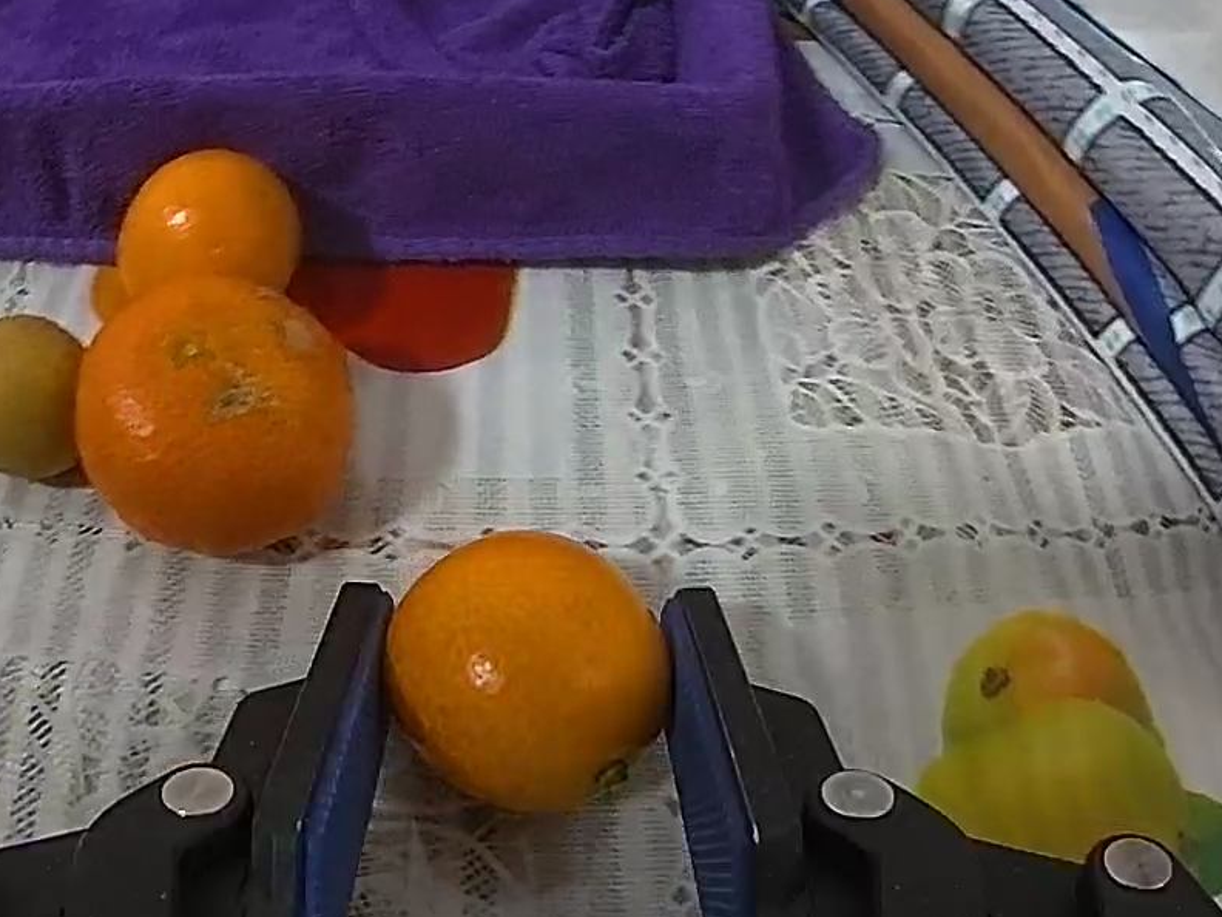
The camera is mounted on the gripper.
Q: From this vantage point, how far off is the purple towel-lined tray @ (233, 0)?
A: 23.9 centimeters
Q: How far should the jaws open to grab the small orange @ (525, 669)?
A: 3.1 centimeters
